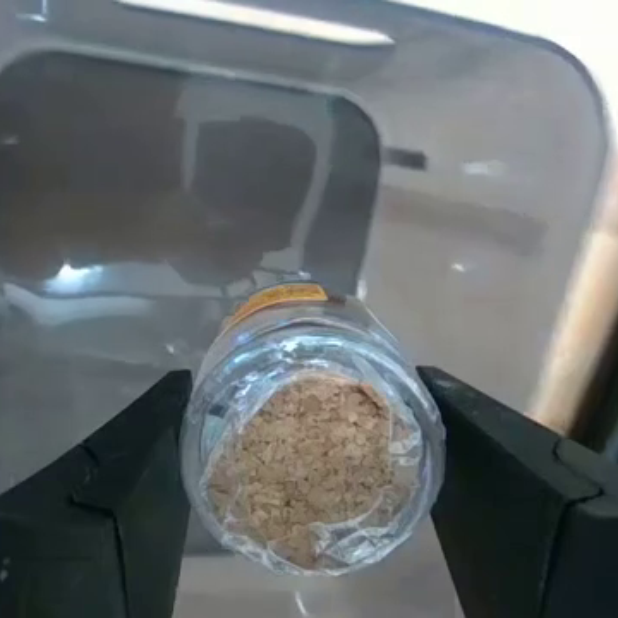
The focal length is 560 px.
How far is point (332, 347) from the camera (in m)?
0.087
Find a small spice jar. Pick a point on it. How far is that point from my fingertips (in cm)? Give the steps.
Where the fingertips would meet: pixel (314, 402), depth ≈ 10.9 cm
Small spice jar: pixel (315, 431), depth ≈ 8.4 cm
Ahead = object depth − fingertip depth = 8.4 − 10.9 = -2.5 cm
Right of the fingertips ≈ -0.2 cm
Down from the fingertips ≈ 0.0 cm
Total distance = √(ahead² + right² + down²) = √((-2.5)² + (-0.2)² + 0.0²) = 2.5 cm
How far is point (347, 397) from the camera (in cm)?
8.3
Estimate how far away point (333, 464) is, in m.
0.085
